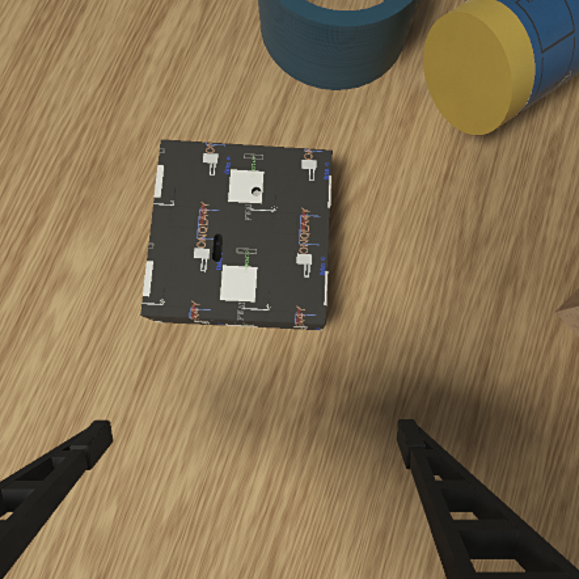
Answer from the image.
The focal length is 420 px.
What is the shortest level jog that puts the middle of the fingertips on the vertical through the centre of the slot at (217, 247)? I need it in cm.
Approx. 8.8 centimeters.
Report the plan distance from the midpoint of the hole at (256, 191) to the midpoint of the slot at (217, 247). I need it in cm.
Approx. 3.6 centimeters.
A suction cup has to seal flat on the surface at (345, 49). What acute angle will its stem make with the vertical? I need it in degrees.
Approx. 90 degrees.
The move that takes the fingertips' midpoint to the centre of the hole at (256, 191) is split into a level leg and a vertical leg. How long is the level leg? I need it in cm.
Approx. 11.5 centimeters.
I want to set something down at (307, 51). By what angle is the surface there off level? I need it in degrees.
Approx. 90 degrees.
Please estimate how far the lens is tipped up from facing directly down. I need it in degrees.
Approx. 12 degrees.
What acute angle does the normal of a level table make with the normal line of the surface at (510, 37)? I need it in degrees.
Approx. 13 degrees.
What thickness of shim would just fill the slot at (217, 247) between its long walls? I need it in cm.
Approx. 0.5 centimeters.
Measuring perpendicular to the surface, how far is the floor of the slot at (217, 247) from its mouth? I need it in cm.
Approx. 0.7 centimeters.
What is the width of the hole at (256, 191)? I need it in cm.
Approx. 0.5 centimeters.
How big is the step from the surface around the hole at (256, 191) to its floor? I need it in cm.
Approx. 0.5 centimeters.
